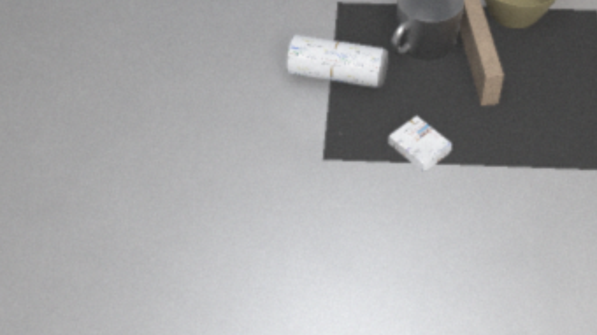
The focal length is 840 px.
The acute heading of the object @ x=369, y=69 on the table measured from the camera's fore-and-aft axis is 70 degrees.
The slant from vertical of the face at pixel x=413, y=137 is 90 degrees.
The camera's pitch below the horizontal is 53 degrees.
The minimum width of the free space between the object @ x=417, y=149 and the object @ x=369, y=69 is 71 mm.
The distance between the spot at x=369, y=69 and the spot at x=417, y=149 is 133 mm.
